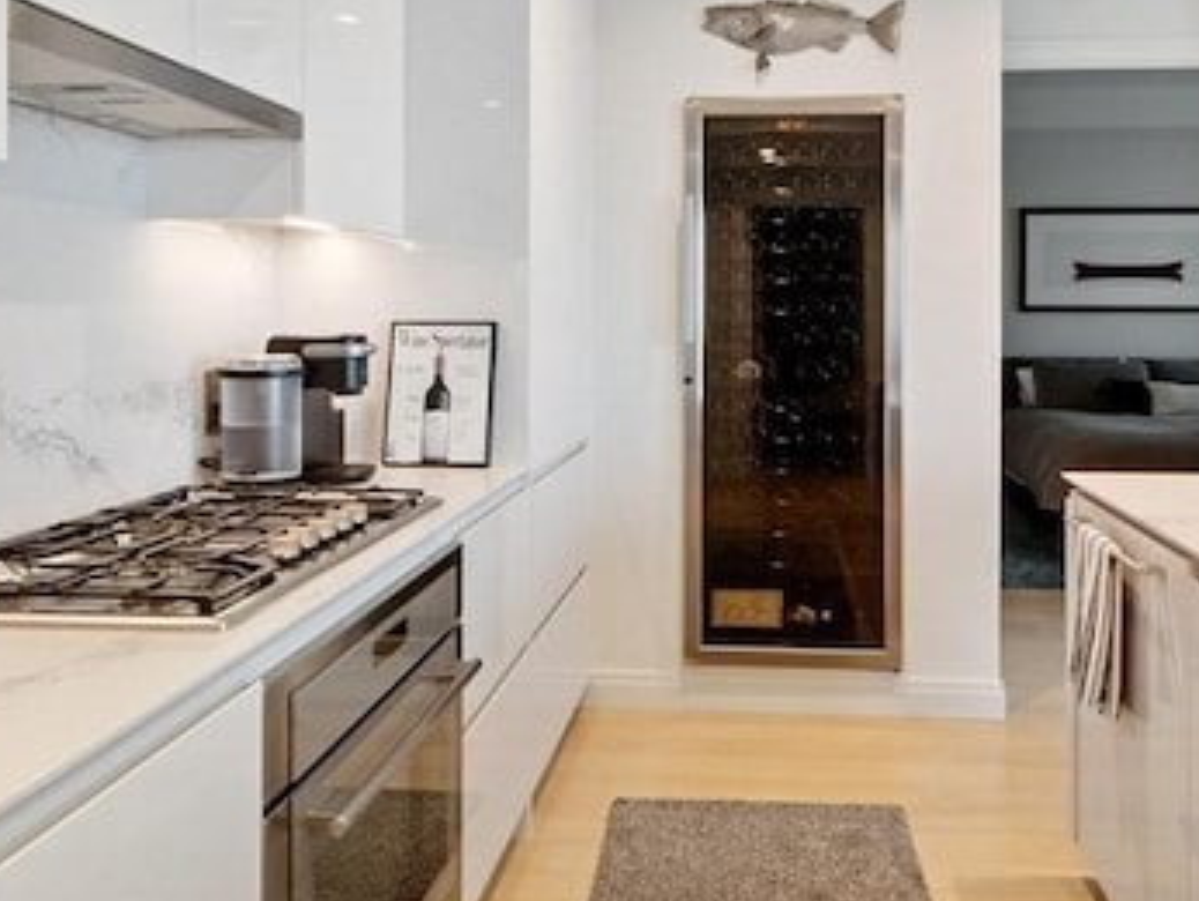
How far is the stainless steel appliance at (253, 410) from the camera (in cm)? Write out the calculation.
Edge pixels: (258, 354), (258, 483)
Physical size: about 25.9 cm
Size in the image = 483 - 354 = 129 px
Focal length: about 1080 px
Depth = focal length * physical size / size in the image = 1080 * 25.9 / 129 = 216.8 cm
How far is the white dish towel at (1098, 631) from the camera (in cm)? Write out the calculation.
Edge pixels: (1106, 531), (1092, 710)
Physical size: about 33.8 cm
Size in the image = sqrt((1106 - 1092)^2 + (710 - 531)^2) = 180 px
Depth = focal length * physical size / size in the image = 1080 * 33.8 / 180 = 202.8 cm
